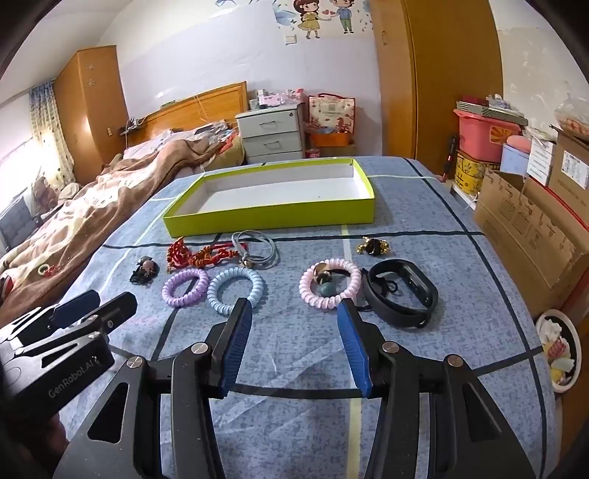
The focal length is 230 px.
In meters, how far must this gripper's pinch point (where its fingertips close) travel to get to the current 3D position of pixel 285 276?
0.08

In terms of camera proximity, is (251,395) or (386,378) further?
(251,395)

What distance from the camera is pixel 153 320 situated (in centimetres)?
17.5

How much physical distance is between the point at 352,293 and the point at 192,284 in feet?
0.50

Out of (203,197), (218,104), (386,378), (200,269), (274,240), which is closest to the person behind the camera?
(386,378)

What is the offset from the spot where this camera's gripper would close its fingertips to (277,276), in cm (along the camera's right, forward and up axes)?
(-1.5, 7.8, 1.0)

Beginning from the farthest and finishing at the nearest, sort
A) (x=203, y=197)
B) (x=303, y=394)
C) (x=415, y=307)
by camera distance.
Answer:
(x=203, y=197) > (x=415, y=307) > (x=303, y=394)

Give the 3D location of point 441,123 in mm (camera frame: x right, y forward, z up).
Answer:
(694, 771, 578)

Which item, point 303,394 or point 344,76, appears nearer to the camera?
point 303,394

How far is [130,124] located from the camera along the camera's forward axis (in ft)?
5.27

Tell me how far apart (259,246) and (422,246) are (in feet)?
0.57

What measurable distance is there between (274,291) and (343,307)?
9.5cm

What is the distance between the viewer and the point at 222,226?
27.0 centimetres

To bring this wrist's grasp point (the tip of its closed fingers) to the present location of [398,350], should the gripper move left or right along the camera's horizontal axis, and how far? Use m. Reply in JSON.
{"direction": "right", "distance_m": 0.039}

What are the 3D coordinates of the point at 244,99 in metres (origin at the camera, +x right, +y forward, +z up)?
(-0.378, 1.461, 1.147)

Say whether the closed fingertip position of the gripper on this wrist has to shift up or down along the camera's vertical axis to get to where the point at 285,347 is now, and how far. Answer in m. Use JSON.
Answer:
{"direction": "down", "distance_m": 0.034}

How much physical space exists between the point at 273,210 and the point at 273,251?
0.165ft

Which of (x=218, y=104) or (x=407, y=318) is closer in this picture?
(x=407, y=318)

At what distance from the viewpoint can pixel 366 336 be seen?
8.4 centimetres

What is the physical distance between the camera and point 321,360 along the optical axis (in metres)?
0.14

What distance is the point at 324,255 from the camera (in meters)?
0.22

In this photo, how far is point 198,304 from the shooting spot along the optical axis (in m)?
0.19

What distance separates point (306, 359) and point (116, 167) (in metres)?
2.11

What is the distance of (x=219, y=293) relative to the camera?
198 millimetres

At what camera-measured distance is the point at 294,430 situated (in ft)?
0.33

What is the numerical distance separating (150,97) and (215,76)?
30.92 inches

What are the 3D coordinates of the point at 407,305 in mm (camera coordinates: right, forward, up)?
(92, 161, -46)
